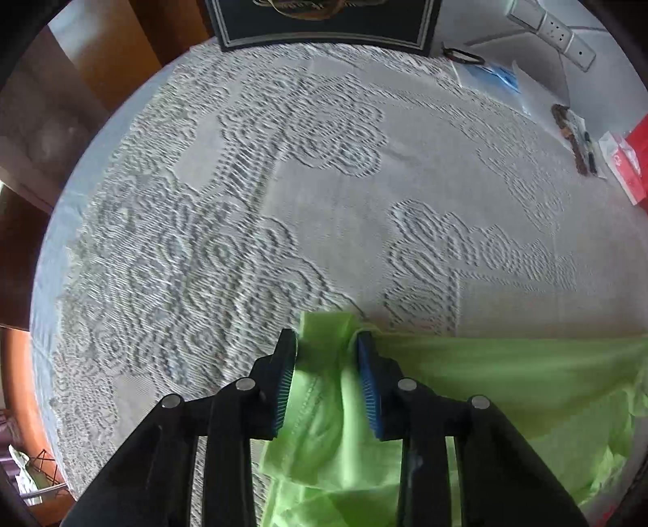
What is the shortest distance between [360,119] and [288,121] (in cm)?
5.8

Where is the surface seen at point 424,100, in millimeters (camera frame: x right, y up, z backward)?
(96, 164, -179)

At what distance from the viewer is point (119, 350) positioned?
0.131 m

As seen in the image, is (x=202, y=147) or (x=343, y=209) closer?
(x=343, y=209)

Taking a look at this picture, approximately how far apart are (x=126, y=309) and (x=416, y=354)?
19.4cm

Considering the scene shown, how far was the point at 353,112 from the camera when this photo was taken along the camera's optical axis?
17.4cm

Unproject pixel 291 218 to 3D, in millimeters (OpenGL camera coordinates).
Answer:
(-20, 35, -150)

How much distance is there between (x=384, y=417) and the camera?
68 millimetres

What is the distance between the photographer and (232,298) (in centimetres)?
13.9

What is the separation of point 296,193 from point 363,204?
44 mm

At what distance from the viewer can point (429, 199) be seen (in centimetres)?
15.1

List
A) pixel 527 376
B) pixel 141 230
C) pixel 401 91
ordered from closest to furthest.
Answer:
1. pixel 527 376
2. pixel 141 230
3. pixel 401 91

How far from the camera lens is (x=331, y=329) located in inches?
4.75

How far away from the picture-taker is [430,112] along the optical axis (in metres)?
0.174

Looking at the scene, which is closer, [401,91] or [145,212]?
[145,212]

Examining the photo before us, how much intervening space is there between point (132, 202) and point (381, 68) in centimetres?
27.8

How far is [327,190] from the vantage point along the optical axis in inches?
6.08
